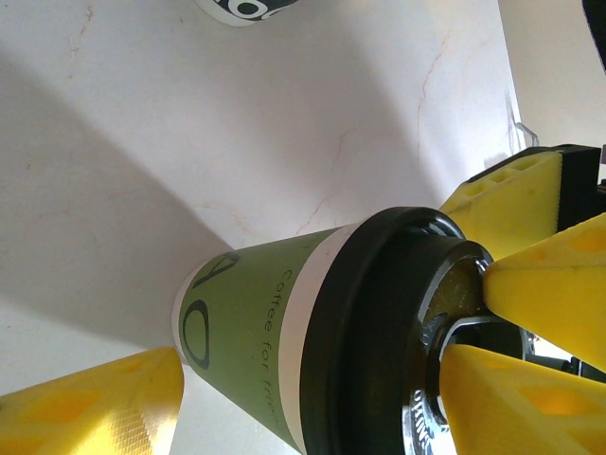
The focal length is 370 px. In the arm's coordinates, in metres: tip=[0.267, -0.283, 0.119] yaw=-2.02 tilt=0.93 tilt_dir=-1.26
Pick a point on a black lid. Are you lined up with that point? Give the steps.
Black lid: at (369, 332)
Spot straight below the gripper: (309, 365)
Error right in the picture ≈ 0.004 m
Error up in the picture ≈ 0.010 m
Picture right, in the arm's axes = (cos(yaw), sin(yaw)) = (cos(-2.02), sin(-2.02)) = (-0.434, -0.901)
Picture up, in the arm's axes = (-sin(yaw), cos(yaw)) = (0.901, -0.434)
Move = error right × picture right + error up × picture up = 0.004 × (-0.434, -0.901) + 0.010 × (0.901, -0.434) = (0.007, -0.008) m
New position = tip + move = (0.267, -0.283) + (0.007, -0.008) = (0.274, -0.291) m
Length of the move = √(0.007² + (-0.008)²) = 0.011 m
Lined up (within 0.02 m)? 0.011 < 0.02, so yes
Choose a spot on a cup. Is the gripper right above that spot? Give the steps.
Cup: at (251, 322)
Spot straight below the gripper: (309, 365)
Error right in the picture ≈ 0.000 m
Error up in the picture ≈ 0.009 m
Picture right, in the arm's axes = (cos(yaw), sin(yaw)) = (cos(-2.02), sin(-2.02)) = (-0.434, -0.901)
Picture up, in the arm's axes = (-sin(yaw), cos(yaw)) = (0.901, -0.434)
Move = error right × picture right + error up × picture up = 0.000 × (-0.434, -0.901) + 0.009 × (0.901, -0.434) = (0.008, -0.004) m
New position = tip + move = (0.267, -0.283) + (0.008, -0.004) = (0.275, -0.287) m
Length of the move = √(0.008² + (-0.004)²) = 0.009 m
Lined up (within 0.02 m)? 0.009 < 0.02, so yes
